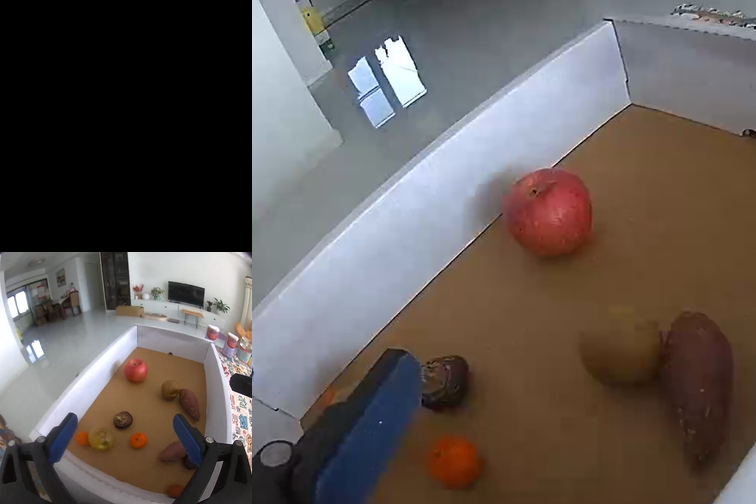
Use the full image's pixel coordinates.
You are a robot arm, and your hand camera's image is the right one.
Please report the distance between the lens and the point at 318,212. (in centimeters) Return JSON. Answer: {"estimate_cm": 179}
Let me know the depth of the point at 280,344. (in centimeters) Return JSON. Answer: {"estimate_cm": 33}
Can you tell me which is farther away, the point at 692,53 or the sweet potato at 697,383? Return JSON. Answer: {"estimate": "point at 692,53"}
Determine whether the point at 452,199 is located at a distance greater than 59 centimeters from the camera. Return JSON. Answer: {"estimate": false}
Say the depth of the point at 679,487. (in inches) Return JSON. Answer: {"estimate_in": 9}
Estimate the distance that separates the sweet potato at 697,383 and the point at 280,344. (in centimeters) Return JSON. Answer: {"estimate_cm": 29}
